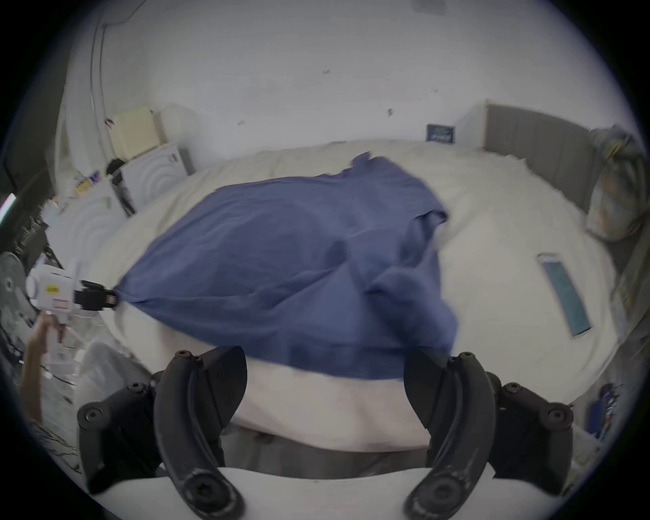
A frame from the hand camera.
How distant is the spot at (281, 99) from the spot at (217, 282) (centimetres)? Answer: About 122 cm.
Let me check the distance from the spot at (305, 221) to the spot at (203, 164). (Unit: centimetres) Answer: About 158 cm.
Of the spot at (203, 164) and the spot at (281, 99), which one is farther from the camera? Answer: The spot at (203, 164).
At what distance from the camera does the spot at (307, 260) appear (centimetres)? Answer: About 26 cm.
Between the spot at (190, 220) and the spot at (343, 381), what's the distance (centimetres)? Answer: About 52 cm.
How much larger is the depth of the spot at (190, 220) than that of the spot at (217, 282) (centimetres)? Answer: About 18 cm.
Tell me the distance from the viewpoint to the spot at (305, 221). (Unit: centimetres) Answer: About 33 cm.
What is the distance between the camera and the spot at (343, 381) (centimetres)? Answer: About 15 cm.
